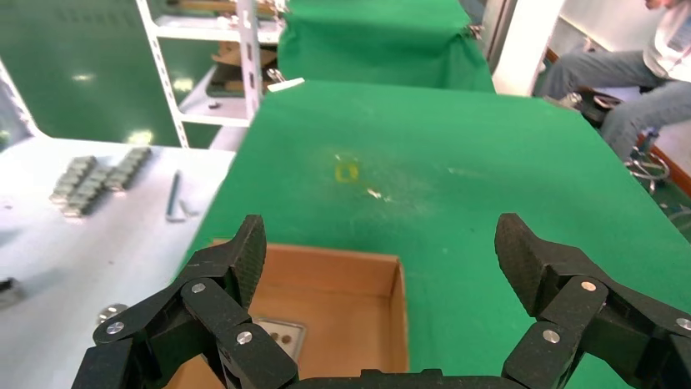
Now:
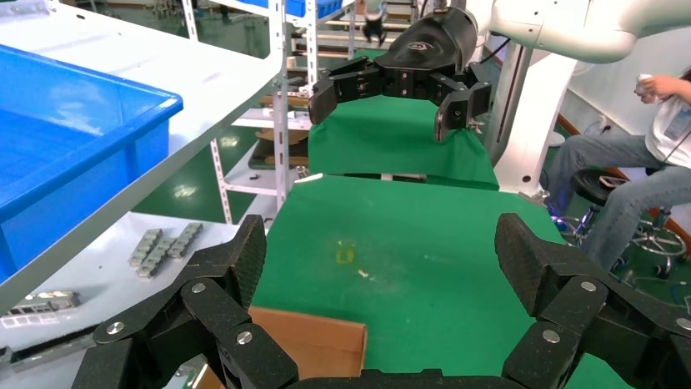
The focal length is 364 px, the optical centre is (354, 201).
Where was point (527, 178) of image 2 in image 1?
hidden
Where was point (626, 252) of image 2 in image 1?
hidden
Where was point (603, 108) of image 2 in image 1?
[587, 30]
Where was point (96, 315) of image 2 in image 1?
[2, 272]
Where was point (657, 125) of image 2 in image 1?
[659, 36]
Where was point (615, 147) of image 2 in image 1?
[611, 64]
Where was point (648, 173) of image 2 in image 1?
[644, 91]
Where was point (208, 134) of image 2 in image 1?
out of view
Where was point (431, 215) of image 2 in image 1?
[448, 123]
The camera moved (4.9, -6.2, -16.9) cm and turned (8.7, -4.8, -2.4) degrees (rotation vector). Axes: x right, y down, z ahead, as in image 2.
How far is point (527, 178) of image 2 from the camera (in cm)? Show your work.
Match in image 1: hidden, so can't triangulate
Estimated depth ≈ 199.2 cm
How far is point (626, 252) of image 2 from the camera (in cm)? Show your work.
Match in image 1: hidden, so can't triangulate
Estimated depth ≈ 211.0 cm
